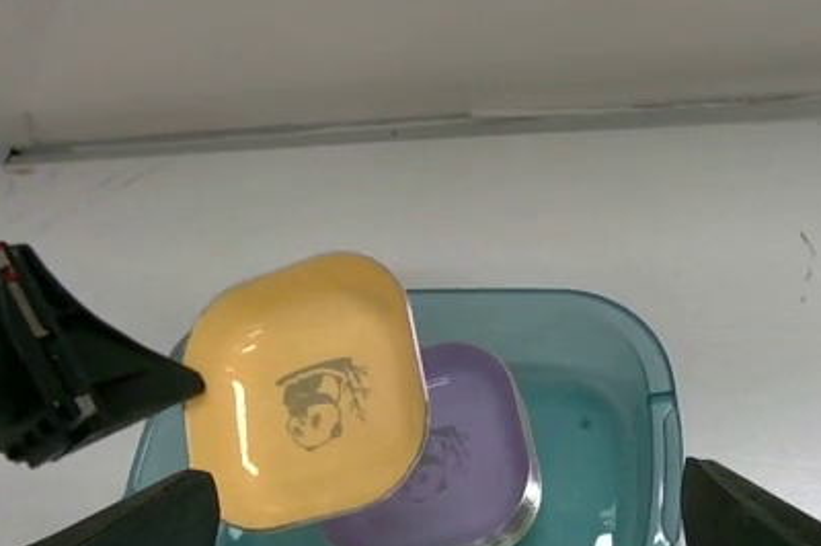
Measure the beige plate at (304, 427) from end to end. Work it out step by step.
True size ≈ 14.1 cm
Endpoints: (275, 272), (329, 517)
Apparent size = √((329 - 275)² + (517 - 272)²) = 251 px
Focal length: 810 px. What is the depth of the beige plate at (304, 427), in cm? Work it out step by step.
Depth = focal length · true size / apparent size = 810 · 14.1 / 251 = 45.5 cm
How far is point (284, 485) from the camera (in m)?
0.445
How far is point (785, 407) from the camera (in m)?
0.548
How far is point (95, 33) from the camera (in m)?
0.715
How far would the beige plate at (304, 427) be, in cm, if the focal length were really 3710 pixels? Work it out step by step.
Depth = focal length · true size / apparent size = 3710 · 14.1 / 251 = 208.4 cm
